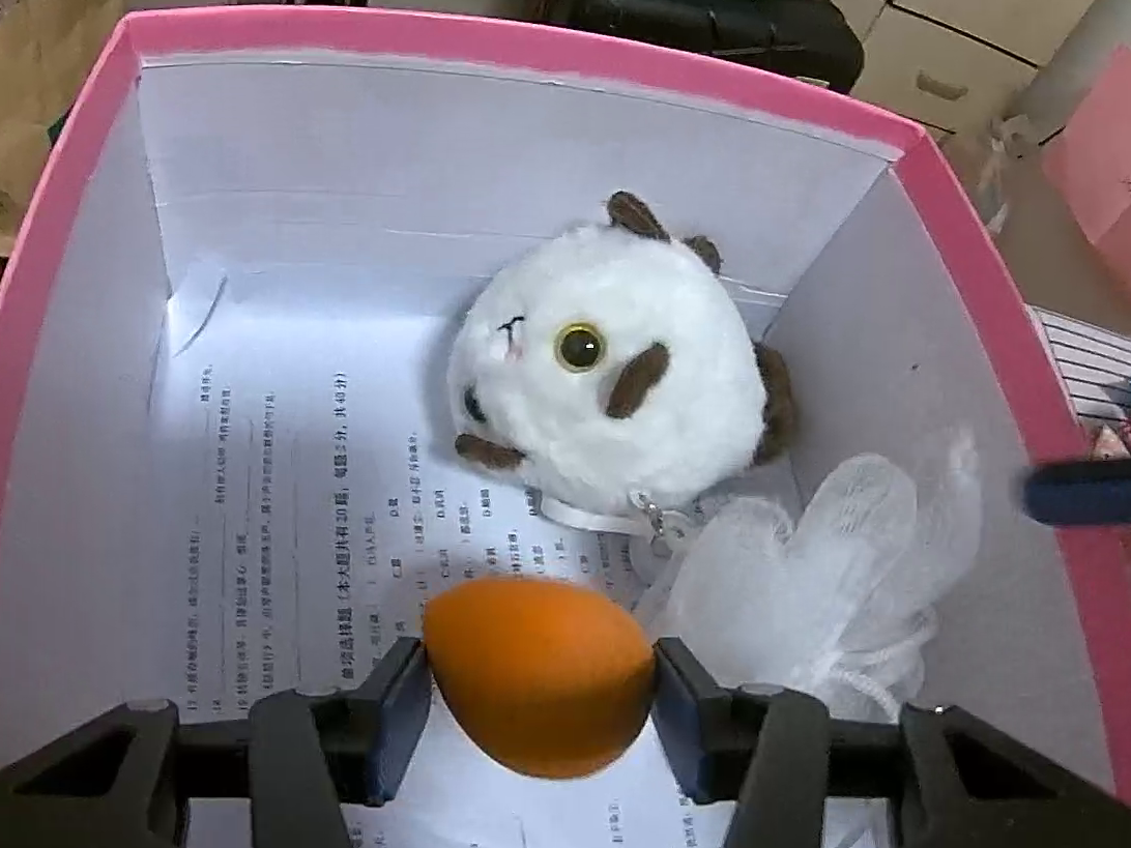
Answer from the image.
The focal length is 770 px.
Q: If pixels are streamed from the bottom row upward, does the orange sponge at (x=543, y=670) arrive after the white plush toy?
A: No.
Q: Which is safer from a crop that removes the top part of the photo, the orange sponge or the white plush toy?
A: The orange sponge.
